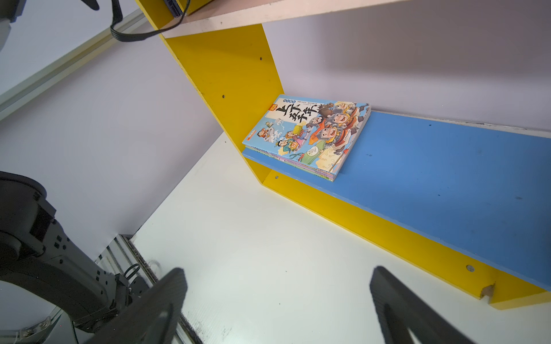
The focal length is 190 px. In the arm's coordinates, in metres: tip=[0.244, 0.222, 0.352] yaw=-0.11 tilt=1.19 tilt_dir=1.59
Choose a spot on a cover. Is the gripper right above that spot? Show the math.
Cover: pixel (307, 130)
Where the gripper would land: (336, 328)
Error right in the image ≈ 0.013 m (measured parallel to the ground, though from here the point appears left of the landing spot)
Error up in the image ≈ 0.301 m
Image right, in the arm's axes = (cos(yaw), sin(yaw)) = (cos(-0.11), sin(-0.11)) = (0.994, -0.110)
Image up, in the arm's axes = (-sin(yaw), cos(yaw)) = (0.110, 0.994)
Move = error right × image right + error up × image up = 0.013 × (0.994, -0.110) + 0.301 × (0.110, 0.994) = (0.046, 0.298) m
Target = tip + move = (0.244, 0.222) + (0.046, 0.298) = (0.290, 0.520) m
Distance to move = √(0.046² + 0.298²) = 0.302 m
Lined up (within 0.02 m)? 0.302 ≥ 0.02, so no
